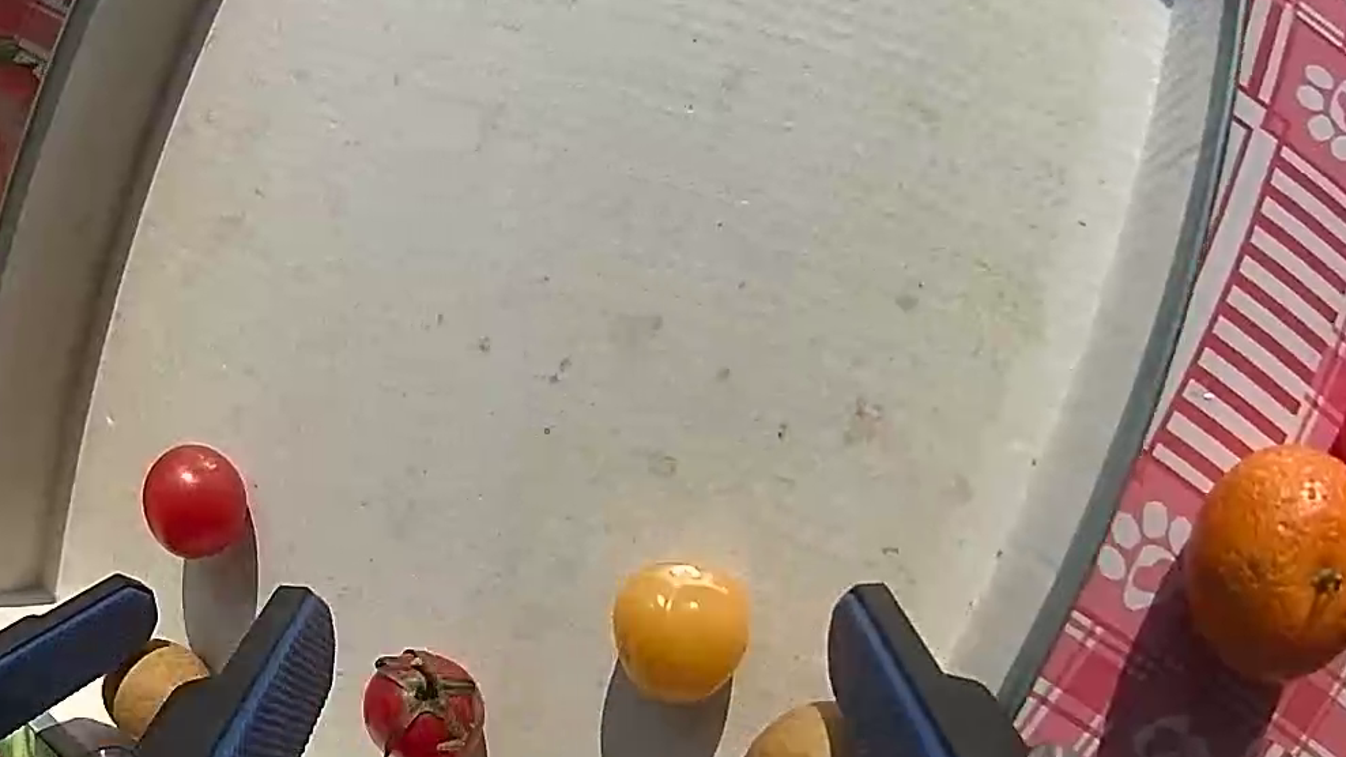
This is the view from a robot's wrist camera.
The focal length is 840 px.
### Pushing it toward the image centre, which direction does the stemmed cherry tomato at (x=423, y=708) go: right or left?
right

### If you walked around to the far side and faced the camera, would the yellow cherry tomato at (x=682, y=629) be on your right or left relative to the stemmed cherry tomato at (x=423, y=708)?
left

